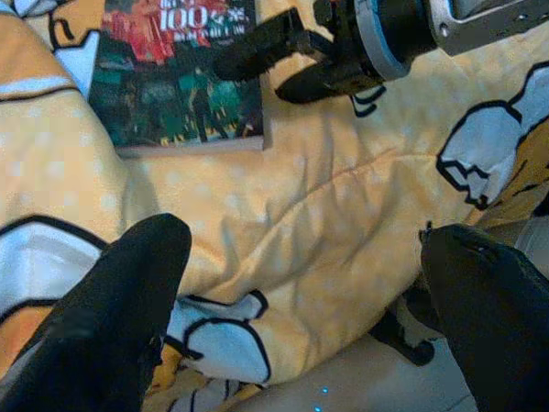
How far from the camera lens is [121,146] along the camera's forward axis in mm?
282

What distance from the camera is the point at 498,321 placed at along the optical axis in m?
0.070

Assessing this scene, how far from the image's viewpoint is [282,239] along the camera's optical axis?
0.923 feet

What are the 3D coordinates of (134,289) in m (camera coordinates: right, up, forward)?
(-0.026, -0.016, 0.069)

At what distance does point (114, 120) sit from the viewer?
0.961 feet

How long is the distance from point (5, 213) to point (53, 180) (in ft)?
0.120

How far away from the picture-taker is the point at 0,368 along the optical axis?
23.3 cm

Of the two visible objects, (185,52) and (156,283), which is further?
(185,52)

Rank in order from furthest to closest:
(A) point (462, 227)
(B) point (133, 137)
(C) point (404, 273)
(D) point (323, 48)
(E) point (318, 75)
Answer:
(C) point (404, 273) → (B) point (133, 137) → (E) point (318, 75) → (D) point (323, 48) → (A) point (462, 227)

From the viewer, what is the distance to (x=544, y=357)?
60 mm

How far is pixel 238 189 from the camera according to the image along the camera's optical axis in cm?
27.5

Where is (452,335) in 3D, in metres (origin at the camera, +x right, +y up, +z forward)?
(0.040, -0.029, 0.084)

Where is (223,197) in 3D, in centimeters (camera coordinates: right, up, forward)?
(-3.7, 0.6, 27.2)

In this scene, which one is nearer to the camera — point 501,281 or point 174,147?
point 501,281

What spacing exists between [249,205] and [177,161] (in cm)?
6.4

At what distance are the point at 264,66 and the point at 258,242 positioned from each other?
0.406 feet

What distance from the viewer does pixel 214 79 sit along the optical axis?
1.002 ft

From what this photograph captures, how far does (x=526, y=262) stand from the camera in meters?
0.076

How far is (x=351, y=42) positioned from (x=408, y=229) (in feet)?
0.623

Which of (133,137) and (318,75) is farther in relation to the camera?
(133,137)

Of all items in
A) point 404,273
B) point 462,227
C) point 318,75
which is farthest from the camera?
point 404,273

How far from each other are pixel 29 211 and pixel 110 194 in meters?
0.053
